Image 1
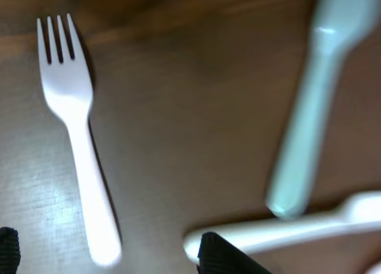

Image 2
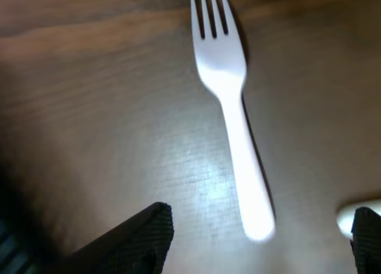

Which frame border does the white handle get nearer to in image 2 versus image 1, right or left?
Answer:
Right
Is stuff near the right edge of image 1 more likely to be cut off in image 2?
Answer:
Yes
